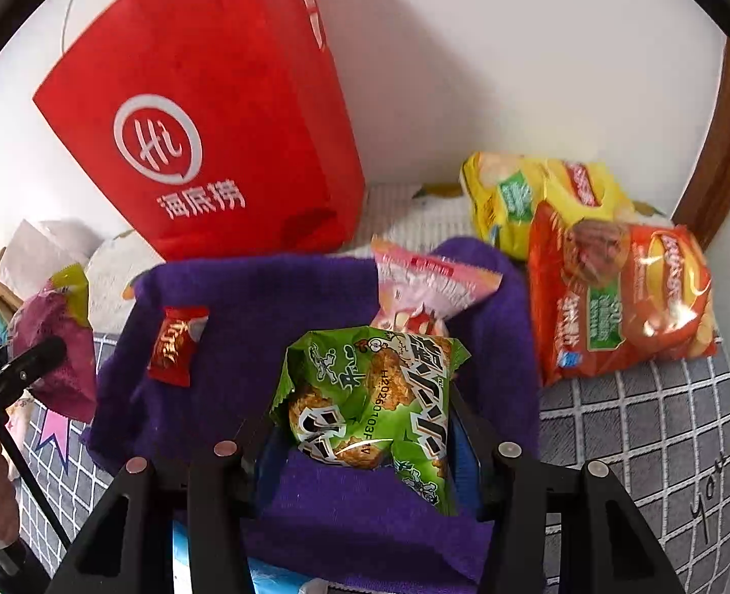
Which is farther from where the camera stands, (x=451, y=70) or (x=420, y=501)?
(x=451, y=70)

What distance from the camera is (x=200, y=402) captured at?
0.216 m

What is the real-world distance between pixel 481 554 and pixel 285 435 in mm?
121

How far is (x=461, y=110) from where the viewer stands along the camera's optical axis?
25.3 cm

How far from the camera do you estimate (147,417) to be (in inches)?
8.47

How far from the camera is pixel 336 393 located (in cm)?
9.5

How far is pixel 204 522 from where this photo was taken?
1.84 inches

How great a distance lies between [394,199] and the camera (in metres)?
0.311

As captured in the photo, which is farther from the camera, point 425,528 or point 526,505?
point 425,528

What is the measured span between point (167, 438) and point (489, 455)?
249 millimetres

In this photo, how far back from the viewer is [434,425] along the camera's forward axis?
0.088 metres

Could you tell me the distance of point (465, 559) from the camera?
114mm

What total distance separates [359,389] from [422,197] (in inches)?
9.99

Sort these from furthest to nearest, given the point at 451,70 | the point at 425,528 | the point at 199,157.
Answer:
the point at 451,70
the point at 199,157
the point at 425,528

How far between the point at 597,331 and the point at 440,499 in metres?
0.149

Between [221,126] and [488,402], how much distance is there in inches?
9.19

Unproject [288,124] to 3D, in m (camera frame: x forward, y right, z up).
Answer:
(0.166, -0.046, 0.105)

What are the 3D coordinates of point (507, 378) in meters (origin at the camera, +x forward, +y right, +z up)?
(0.158, 0.080, -0.045)

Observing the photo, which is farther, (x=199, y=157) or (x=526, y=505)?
(x=199, y=157)

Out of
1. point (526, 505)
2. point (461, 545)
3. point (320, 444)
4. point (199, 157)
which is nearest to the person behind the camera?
point (526, 505)

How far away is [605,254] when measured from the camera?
0.502 ft

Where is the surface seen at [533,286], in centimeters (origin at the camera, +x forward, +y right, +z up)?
(18.4, 11.1, 0.8)

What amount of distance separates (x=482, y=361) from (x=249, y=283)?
0.619ft
